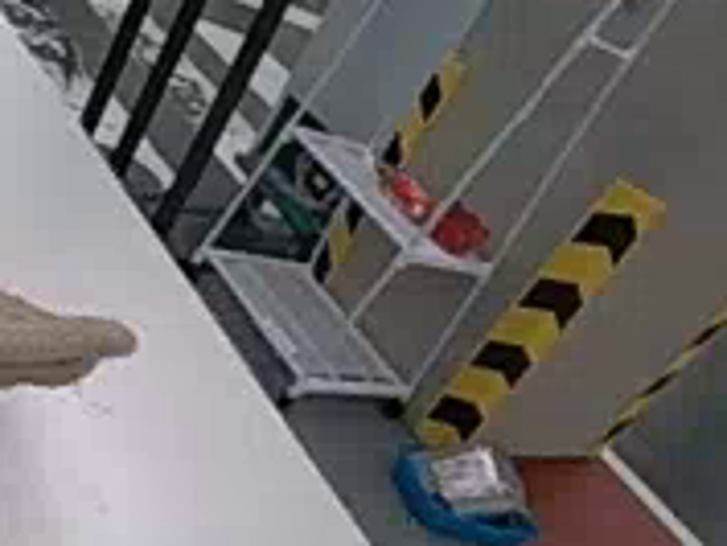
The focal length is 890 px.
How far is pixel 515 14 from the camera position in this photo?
238.9cm

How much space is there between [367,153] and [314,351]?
1.795 feet

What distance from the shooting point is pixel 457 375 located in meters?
2.32

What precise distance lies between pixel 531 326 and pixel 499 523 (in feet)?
1.56

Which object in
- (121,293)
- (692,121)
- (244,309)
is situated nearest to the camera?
(121,293)

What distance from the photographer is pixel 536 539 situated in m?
2.32

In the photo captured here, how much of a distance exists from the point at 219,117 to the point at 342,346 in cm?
69.1

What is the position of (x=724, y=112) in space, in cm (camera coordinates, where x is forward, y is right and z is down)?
(206.0, 72.4, -32.3)

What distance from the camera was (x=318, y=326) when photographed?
7.940ft

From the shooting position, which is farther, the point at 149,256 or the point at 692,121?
the point at 692,121

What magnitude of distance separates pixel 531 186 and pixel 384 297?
0.49m

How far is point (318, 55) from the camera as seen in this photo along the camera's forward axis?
2.73 meters

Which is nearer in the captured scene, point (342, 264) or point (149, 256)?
point (149, 256)

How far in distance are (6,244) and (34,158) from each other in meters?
0.13

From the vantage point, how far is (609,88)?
2.06 meters

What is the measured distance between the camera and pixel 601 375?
101.86 inches

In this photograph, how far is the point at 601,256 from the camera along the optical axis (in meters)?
2.17

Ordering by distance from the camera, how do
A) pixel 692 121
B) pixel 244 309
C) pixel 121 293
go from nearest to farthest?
pixel 121 293, pixel 692 121, pixel 244 309

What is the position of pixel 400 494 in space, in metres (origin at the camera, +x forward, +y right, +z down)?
(2.119, 0.081, 0.522)

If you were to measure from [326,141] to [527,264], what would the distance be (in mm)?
583

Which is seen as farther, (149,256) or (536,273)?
(536,273)

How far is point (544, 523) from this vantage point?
2.42 metres

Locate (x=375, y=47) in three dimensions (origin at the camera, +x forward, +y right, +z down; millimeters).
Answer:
(2508, 18, -603)
